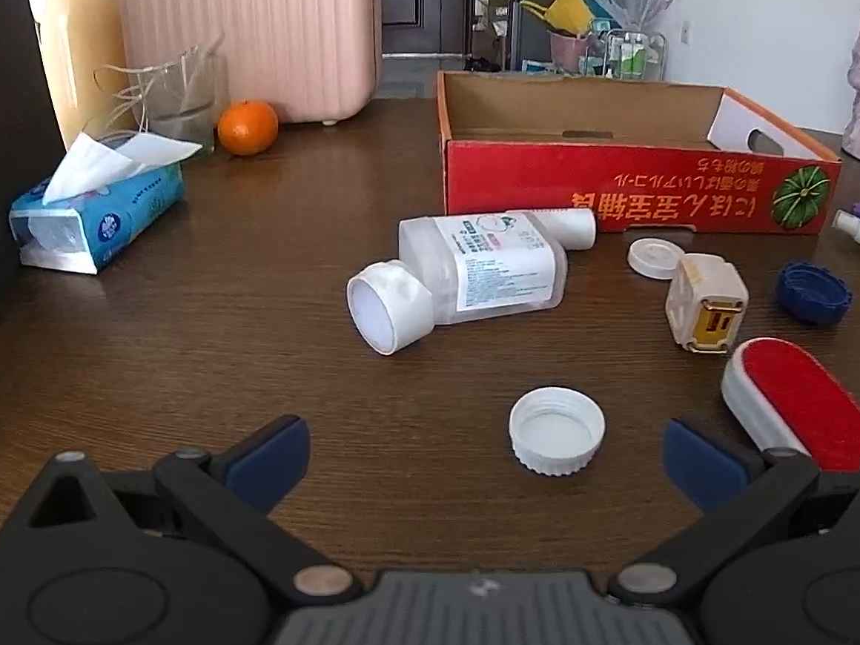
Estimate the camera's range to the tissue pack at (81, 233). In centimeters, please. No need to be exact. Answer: 32 cm
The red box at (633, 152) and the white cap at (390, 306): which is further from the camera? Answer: the red box
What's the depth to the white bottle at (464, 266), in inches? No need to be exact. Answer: 11 in
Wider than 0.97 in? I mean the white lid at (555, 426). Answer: yep
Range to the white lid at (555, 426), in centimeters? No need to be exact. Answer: 24 cm
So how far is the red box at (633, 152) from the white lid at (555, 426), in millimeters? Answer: 213 mm
